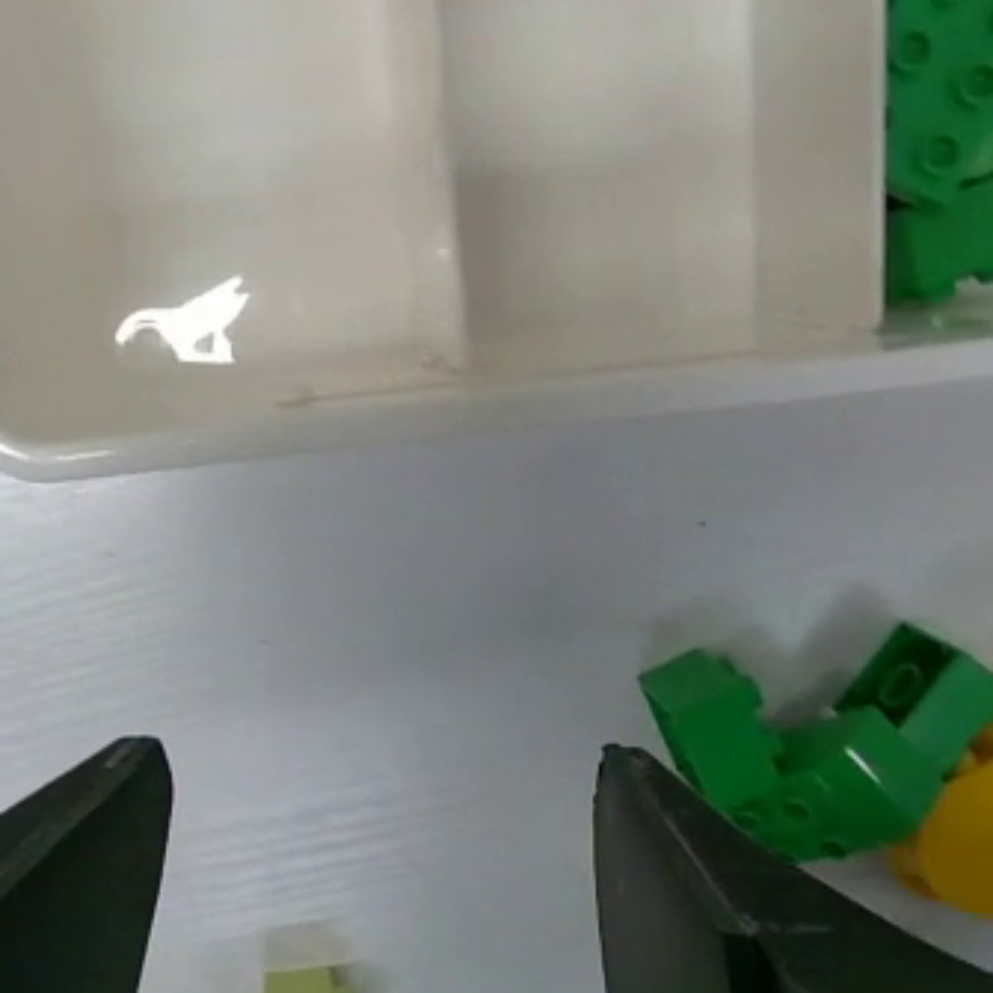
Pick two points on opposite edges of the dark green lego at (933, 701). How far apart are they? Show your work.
Actual span: about 3.5 cm
Opposite edges: (867, 666), (982, 728)
Apparent span = sqrt((982 - 867)^2 + (728 - 666)^2) = 131 px
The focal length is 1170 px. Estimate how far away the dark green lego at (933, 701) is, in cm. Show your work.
Distance from the camera = focal length * actual span / apparent span = 1170 * 3.5 / 131 = 31.3 cm
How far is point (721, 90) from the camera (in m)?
0.279
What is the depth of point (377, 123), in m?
0.273
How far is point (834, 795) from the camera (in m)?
0.298
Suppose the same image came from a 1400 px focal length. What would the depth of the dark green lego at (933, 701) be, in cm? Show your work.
Distance from the camera = focal length * actual span / apparent span = 1400 * 3.5 / 131 = 37.4 cm
